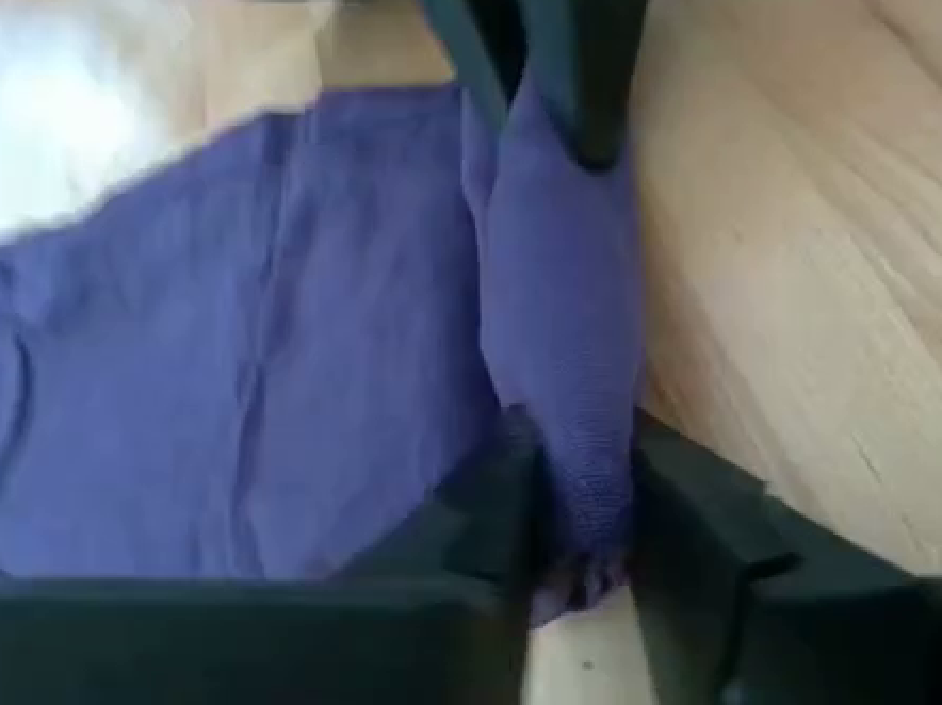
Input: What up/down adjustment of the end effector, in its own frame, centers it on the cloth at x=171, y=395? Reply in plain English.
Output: The TCP, moving up or down in the end effector's frame to center on the cloth at x=171, y=395, needs to go 2.4 cm down.
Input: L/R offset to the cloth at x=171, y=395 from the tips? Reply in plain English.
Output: Taken left-right from the claw, the cloth at x=171, y=395 is located 10.2 cm left.
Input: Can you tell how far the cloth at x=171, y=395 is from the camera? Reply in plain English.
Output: From where the picture was taken, the cloth at x=171, y=395 is about 18.3 cm away.
